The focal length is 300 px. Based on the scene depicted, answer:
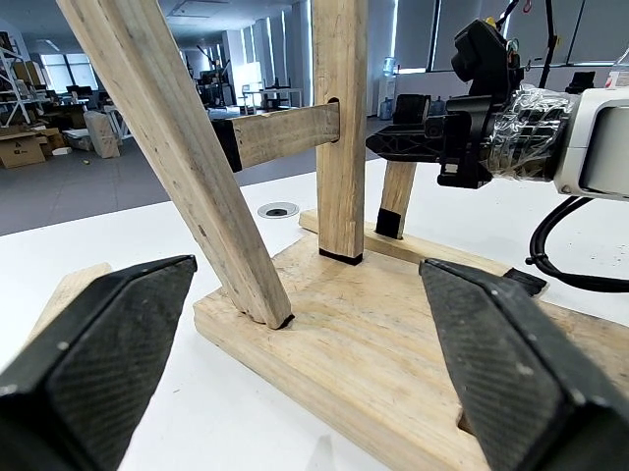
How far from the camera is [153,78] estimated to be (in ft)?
0.354

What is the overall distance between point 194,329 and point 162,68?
0.168 m

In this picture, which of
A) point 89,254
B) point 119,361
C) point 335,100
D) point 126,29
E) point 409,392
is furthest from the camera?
point 89,254

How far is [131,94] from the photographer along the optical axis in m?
0.114

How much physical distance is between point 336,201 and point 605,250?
28.7 cm

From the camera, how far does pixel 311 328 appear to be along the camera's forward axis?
179mm

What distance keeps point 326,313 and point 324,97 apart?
0.474 ft

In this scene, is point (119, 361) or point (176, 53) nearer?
point (119, 361)

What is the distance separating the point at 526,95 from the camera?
0.213 meters

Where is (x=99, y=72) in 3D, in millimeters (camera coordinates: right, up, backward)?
(-84, 70, -116)

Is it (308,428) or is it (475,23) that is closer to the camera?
(308,428)

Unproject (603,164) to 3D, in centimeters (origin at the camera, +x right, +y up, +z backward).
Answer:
(17.4, 5.3, -17.8)

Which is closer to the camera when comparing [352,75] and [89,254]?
[352,75]

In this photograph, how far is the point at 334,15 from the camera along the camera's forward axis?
6.92 inches

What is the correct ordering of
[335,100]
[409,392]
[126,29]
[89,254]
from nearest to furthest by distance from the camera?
[126,29]
[409,392]
[335,100]
[89,254]

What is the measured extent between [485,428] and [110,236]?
0.395 m

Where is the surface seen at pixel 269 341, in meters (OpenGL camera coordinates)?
(-0.026, -0.052, -0.172)

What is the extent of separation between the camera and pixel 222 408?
0.166 m

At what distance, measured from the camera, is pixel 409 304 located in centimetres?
19.9

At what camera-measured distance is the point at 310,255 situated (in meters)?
0.254

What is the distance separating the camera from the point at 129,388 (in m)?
0.064

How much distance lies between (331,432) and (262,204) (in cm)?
32.8
